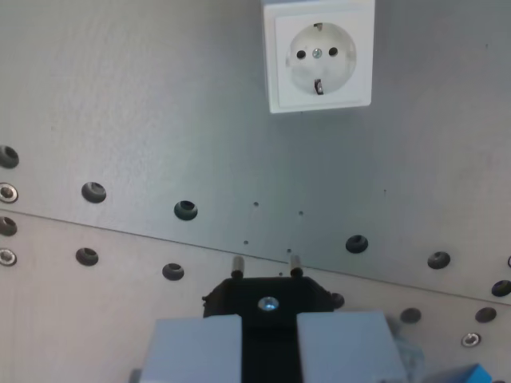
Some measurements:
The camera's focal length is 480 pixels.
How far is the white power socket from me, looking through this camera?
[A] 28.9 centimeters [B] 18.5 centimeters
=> A
